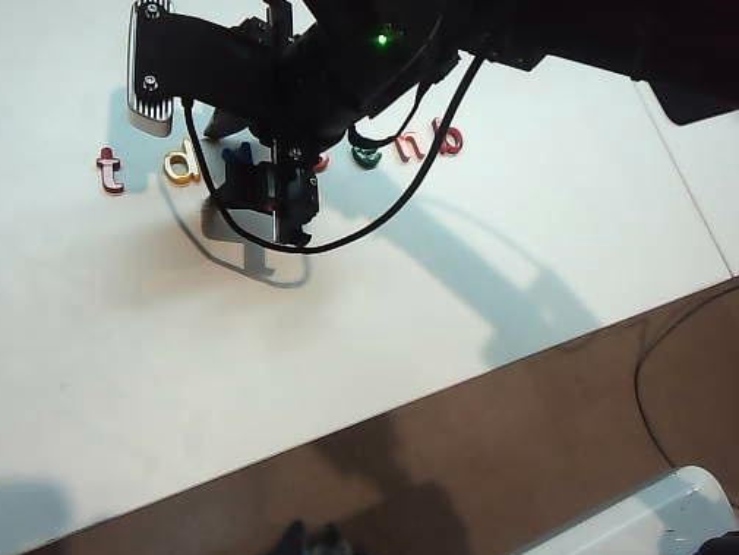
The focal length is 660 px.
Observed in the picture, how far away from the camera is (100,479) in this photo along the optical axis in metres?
0.392

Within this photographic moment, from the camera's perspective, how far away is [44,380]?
400mm

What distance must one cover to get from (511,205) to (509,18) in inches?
11.69

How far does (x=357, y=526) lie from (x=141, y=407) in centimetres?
84.1

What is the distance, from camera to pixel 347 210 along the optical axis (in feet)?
1.669

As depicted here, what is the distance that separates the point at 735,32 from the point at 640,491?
398mm

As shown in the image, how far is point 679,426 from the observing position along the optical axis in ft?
4.812

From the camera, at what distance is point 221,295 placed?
453 millimetres

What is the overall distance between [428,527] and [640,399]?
580mm

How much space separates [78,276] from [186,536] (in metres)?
0.778

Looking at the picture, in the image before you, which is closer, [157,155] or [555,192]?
[157,155]

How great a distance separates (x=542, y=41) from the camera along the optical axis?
0.277 meters

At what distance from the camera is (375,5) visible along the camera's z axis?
0.306 meters

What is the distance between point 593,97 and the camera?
2.106ft

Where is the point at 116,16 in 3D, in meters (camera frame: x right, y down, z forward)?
(-0.187, -0.193, 0.498)

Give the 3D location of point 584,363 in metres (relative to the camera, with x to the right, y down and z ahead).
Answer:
(0.467, 0.188, 1.438)

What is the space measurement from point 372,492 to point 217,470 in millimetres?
830

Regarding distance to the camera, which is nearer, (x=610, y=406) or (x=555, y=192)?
(x=555, y=192)

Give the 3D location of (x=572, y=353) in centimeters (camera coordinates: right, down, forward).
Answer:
(44.1, 16.5, 143.7)

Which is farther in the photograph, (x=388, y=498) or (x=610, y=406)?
(x=610, y=406)

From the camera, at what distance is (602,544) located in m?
0.490

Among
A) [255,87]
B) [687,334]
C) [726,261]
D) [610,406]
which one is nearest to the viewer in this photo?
[255,87]

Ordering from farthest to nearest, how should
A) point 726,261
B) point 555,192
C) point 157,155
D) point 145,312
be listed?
point 726,261, point 555,192, point 157,155, point 145,312
